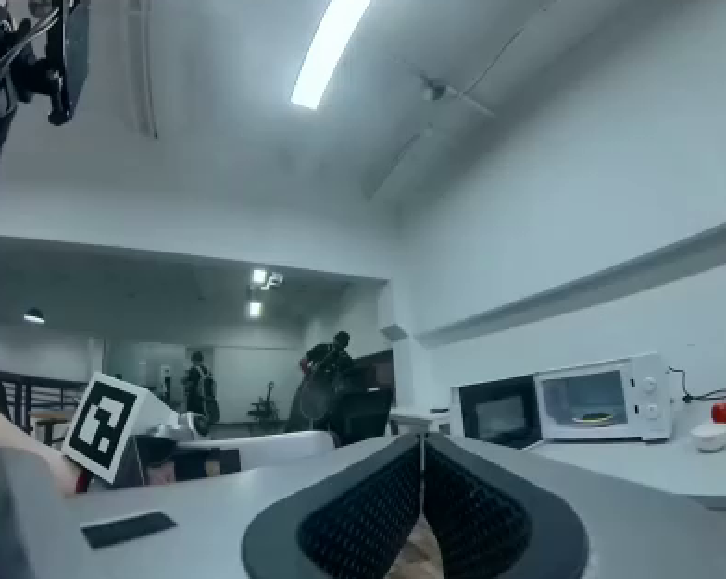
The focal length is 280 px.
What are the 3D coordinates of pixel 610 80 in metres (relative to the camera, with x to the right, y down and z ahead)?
(1.425, -1.328, 1.063)

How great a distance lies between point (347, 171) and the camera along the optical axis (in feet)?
10.052

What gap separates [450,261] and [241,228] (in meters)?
1.934

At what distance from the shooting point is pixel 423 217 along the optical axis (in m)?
2.871

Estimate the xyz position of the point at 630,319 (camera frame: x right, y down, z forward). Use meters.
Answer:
(1.427, 0.155, 1.086)

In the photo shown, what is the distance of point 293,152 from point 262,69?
0.962 metres

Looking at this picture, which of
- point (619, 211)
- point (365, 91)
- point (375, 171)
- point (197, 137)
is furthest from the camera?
point (375, 171)

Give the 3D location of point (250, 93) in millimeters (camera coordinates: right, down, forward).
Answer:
(-977, -1595, 2051)

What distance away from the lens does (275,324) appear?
4859 millimetres

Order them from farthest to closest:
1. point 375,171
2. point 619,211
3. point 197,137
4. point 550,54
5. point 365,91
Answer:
1. point 375,171
2. point 197,137
3. point 365,91
4. point 550,54
5. point 619,211

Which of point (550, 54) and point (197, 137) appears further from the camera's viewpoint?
point (197, 137)

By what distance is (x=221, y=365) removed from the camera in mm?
4384

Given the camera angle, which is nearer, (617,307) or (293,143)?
(617,307)

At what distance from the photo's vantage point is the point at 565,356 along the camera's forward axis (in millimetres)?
1440

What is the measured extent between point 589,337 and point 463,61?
2.112 meters

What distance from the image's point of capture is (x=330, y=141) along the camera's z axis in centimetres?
262.8

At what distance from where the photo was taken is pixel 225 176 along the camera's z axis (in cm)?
260.9

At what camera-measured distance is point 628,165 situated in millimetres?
1022

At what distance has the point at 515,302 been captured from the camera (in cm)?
174.1

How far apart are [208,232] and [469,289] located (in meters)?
2.318

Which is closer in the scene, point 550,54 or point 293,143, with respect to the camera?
point 550,54

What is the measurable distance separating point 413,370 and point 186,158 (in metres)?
3.111

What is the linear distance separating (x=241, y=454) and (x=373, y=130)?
2.827 metres
